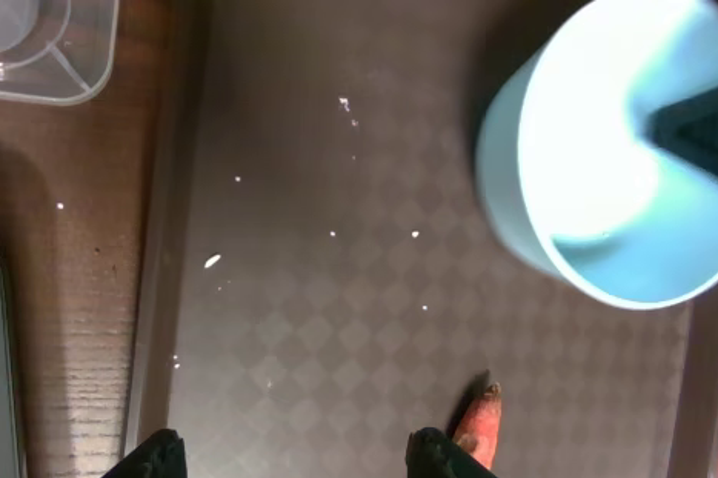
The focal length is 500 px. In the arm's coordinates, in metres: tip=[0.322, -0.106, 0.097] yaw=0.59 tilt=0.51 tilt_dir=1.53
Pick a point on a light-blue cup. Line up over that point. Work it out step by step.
Light-blue cup: at (615, 217)
Going straight down, the gripper lands at: (204, 349)
Gap right in the image ≈ 0.192 m
Gap up in the image ≈ 0.057 m
Image right, in the arm's axes = (cos(yaw), sin(yaw)) = (cos(0.59), sin(0.59)) = (0.831, 0.556)
Image up, in the arm's axes = (-sin(yaw), cos(yaw)) = (-0.556, 0.831)
Move = gap right × image right + gap up × image up = 0.192 × (0.831, 0.556) + 0.057 × (-0.556, 0.831) = (0.128, 0.154) m
New position = tip + move = (0.322, -0.106) + (0.128, 0.154) = (0.450, 0.048) m
Length of the move = √(0.128² + 0.154²) = 0.200 m
Lined up already (within 0.02 m)? 0.200 ≥ 0.02, so no
